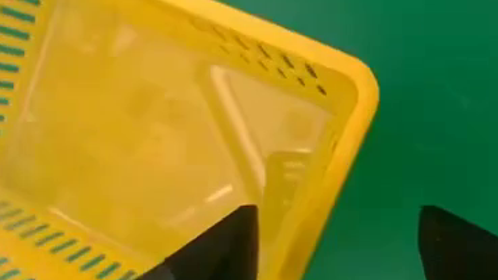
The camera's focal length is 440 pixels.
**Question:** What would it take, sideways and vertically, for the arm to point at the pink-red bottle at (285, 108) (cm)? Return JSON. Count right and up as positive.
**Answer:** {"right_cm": null, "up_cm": null}

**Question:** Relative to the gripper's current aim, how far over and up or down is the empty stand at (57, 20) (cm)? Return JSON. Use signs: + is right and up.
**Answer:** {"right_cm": null, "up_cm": null}

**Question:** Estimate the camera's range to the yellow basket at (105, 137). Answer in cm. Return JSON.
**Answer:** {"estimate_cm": 17.5}

